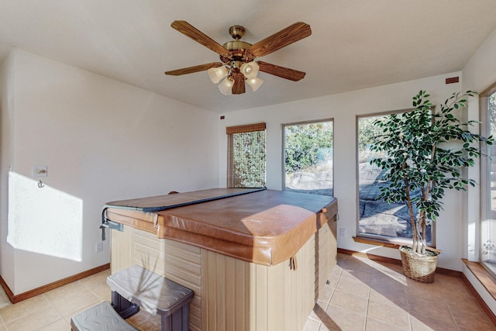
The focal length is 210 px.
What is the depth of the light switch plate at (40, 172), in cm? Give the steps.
Edge pixels: (32, 171), (47, 171)
Physical size ≈ 15.9 cm
Size in the image = 47 − 32 = 15 px
Depth = focal length × physical size ÷ size in the image = 210 × 15.9 ÷ 15 = 222.6 cm
